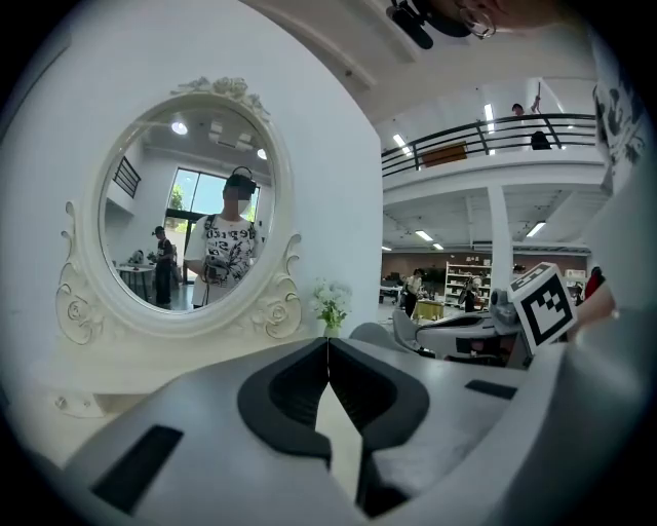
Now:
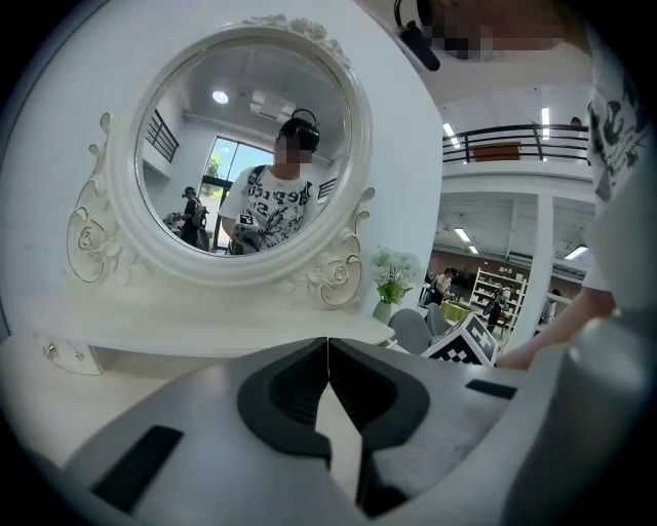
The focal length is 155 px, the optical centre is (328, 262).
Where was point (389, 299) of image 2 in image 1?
[331, 324]
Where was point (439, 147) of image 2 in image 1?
[378, 167]
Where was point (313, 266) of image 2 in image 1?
[256, 309]
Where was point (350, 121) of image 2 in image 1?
[273, 175]
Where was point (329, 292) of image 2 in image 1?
[273, 328]
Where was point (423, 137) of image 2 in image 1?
[357, 163]
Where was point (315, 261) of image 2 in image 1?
[256, 305]
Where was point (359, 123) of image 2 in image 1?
[280, 176]
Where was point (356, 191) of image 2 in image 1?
[284, 239]
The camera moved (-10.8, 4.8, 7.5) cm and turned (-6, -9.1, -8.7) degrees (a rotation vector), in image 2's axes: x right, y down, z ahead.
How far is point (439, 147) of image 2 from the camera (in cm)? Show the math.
Same point in image 1: (378, 167)
Lens distortion: too large to triangulate
Estimated depth ≈ 66.1 cm
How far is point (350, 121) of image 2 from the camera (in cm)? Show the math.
Same point in image 1: (273, 175)
Lens distortion: too large to triangulate
Estimated depth ≈ 31.1 cm
